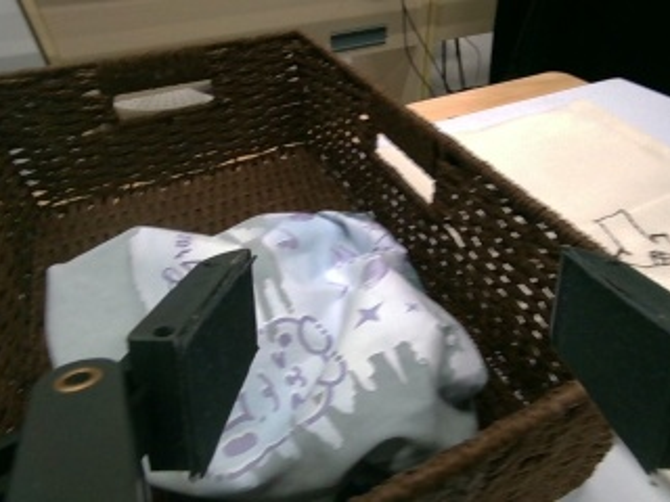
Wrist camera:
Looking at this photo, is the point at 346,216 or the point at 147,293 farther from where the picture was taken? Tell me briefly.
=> The more distant is the point at 346,216.
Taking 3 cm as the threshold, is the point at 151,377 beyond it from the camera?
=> Yep
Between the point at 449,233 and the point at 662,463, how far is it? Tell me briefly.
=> Just about 20.5 cm.
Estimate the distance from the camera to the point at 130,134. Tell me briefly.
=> Around 39.4 cm.
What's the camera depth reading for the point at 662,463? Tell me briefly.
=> Close to 6.7 cm.
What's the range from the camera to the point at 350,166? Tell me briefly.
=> 37.1 cm or so.
